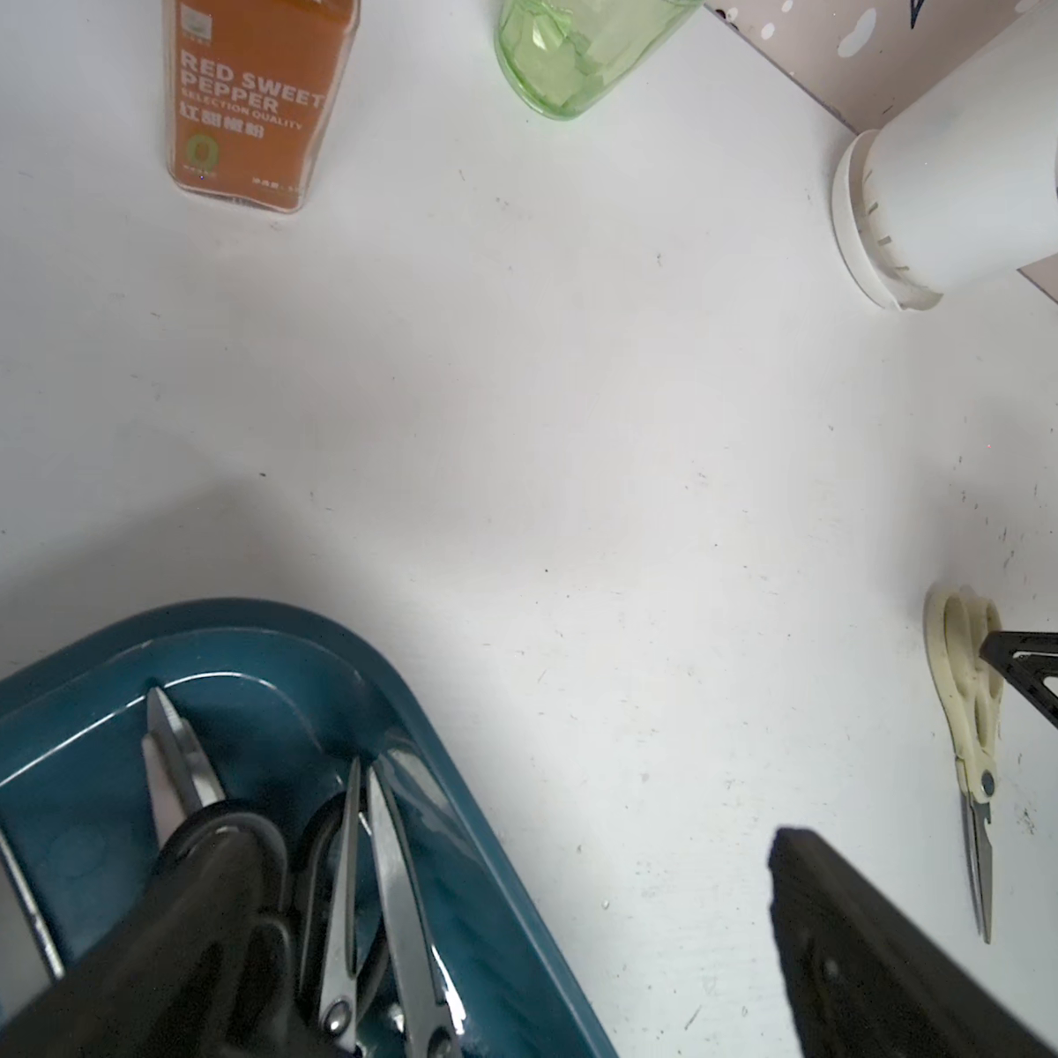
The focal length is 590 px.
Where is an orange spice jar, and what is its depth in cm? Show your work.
Pixel: (246, 100)
Edge pixels: (167, 107), (332, 107)
Size in the image = 332 - 167 = 165 px
True size ≈ 4.5 cm
Distance = focal length · true size / size in the image = 590 · 4.5 / 165 = 16.1 cm
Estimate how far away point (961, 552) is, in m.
0.42
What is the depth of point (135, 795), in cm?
16.8
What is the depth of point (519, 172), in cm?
27.2
